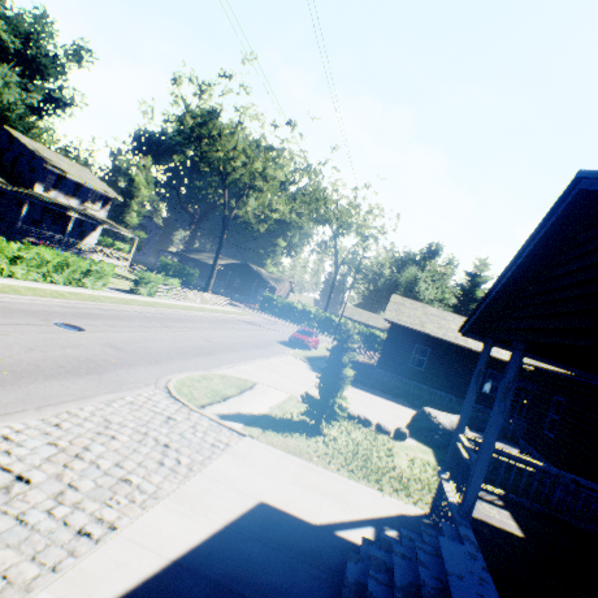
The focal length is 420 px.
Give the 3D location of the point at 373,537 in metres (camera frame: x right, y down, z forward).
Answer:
(1.48, 4.64, 8.08)

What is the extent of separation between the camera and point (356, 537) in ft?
25.9

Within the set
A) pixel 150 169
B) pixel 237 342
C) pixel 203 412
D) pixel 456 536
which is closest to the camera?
pixel 456 536

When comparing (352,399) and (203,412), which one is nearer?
(203,412)

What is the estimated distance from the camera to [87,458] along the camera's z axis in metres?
7.58

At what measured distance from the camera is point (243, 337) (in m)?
29.5

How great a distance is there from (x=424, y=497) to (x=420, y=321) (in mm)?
18829

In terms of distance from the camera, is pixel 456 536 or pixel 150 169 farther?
pixel 150 169

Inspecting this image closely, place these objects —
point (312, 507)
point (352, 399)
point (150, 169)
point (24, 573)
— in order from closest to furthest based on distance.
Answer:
1. point (24, 573)
2. point (312, 507)
3. point (352, 399)
4. point (150, 169)

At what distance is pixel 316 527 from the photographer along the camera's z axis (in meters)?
7.81

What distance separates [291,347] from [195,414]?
71.3 ft

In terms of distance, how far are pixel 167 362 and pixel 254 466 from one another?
7.66 m

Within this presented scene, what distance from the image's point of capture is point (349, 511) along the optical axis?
882 cm

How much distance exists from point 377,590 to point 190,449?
504cm

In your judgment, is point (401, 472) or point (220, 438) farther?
point (401, 472)

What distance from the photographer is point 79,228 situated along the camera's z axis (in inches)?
1904

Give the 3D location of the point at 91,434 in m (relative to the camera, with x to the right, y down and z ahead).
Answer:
(-4.00, 2.65, 8.45)

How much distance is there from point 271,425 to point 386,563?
257 inches

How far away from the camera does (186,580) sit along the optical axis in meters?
5.55

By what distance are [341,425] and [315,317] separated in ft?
157

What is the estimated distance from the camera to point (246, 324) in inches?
1522

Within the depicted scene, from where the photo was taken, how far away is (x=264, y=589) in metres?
5.81

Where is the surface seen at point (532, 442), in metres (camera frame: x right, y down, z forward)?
(10.11, 6.22, 17.43)
